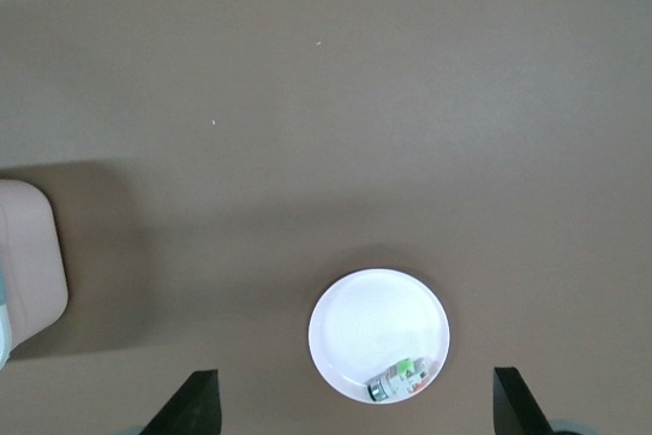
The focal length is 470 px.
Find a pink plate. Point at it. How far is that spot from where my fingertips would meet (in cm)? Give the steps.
Where the fingertips would meet: at (356, 377), depth ≈ 16.4 cm
Pink plate: at (374, 321), depth ≈ 62.0 cm
Forward = object depth − fingertip depth = 62.0 − 16.4 = 45.6 cm
Right of the fingertips ≈ -0.6 cm
Down from the fingertips ≈ 9.1 cm
Total distance = √(forward² + right² + down²) = √(45.6² + (-0.6)² + 9.1²) = 46.5 cm
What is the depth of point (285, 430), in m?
0.645
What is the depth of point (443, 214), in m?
0.607
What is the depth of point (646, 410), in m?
0.634
